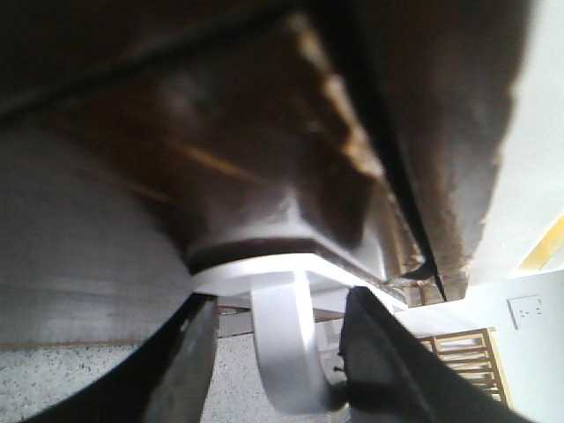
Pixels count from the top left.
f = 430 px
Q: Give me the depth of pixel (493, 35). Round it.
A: 0.04 metres
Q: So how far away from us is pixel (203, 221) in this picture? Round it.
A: 0.07 metres
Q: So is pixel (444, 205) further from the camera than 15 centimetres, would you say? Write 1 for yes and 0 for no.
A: 0
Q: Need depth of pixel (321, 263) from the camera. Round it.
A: 0.10 metres
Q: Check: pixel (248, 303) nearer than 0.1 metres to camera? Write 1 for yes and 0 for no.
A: 0
